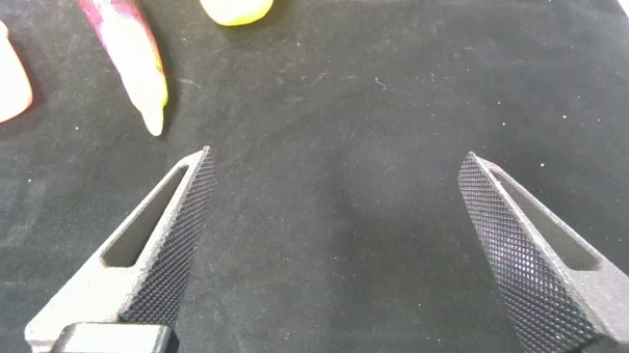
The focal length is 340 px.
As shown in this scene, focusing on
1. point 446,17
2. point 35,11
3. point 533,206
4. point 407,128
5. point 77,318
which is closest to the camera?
point 77,318

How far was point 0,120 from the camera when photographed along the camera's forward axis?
0.774 feet

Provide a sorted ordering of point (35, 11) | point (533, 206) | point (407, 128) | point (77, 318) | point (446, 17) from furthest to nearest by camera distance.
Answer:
point (35, 11) > point (446, 17) > point (407, 128) > point (533, 206) > point (77, 318)

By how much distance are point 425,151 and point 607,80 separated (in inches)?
5.90

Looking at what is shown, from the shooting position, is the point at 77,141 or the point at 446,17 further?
the point at 446,17

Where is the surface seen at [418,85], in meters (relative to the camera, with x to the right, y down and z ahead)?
(0.077, -0.067, 0.250)

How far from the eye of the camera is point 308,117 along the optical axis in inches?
9.57

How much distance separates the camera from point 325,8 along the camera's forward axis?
287 millimetres

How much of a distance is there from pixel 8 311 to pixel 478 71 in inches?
13.69

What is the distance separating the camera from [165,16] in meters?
0.293

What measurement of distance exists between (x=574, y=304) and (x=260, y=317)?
0.155m

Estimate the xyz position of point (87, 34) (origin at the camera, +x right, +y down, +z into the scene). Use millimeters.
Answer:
(-195, -122, 287)

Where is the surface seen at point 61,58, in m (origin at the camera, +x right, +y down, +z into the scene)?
(-0.210, -0.098, 0.276)

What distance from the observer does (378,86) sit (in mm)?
251

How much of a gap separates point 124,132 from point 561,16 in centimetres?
35.4

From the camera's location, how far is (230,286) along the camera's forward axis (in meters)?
0.197

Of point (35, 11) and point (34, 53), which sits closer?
point (34, 53)

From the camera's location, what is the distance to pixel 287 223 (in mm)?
212

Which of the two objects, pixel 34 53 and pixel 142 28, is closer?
pixel 142 28

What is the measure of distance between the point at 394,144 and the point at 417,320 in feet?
0.364

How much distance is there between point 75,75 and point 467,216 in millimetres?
312

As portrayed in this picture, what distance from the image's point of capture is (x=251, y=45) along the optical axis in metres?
0.274

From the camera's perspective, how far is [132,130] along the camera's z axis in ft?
0.803
